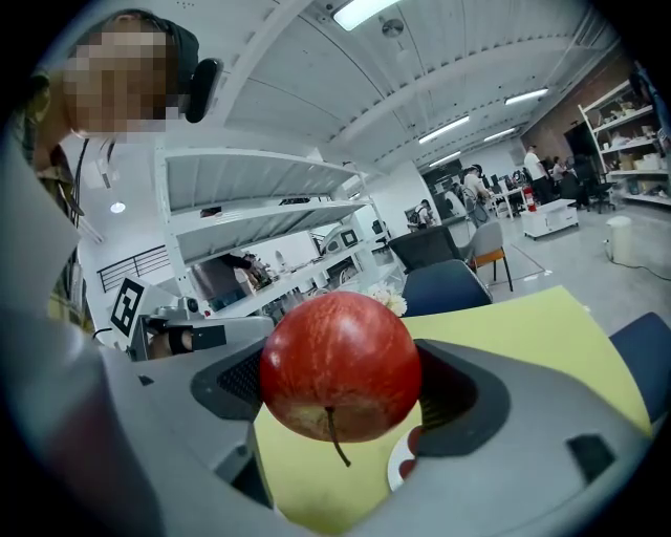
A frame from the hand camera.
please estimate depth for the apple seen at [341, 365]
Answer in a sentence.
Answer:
The z-distance from the camera to the apple seen at [341, 365] is 0.06 metres.
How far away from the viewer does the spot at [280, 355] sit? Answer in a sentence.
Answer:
Relative to the camera, the spot at [280, 355] sits at a depth of 0.06 metres.
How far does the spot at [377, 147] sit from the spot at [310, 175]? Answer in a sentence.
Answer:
The real-world distance between the spot at [310, 175] and the spot at [377, 147] is approximately 2.84 metres.
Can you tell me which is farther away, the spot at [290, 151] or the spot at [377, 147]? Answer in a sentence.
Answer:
Comparing the spot at [377, 147] and the spot at [290, 151], the more distant object is the spot at [377, 147].
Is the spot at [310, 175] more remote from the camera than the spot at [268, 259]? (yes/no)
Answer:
No.
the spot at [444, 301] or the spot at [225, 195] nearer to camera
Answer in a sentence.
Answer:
Between the spot at [444, 301] and the spot at [225, 195], the lens is nearest to the spot at [444, 301].
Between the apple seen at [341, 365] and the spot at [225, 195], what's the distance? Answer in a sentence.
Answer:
The estimated distance from the spot at [225, 195] to the apple seen at [341, 365] is 1.52 metres.
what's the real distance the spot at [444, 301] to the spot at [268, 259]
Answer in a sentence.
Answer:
The distance from the spot at [444, 301] to the spot at [268, 259] is 5.26 metres.
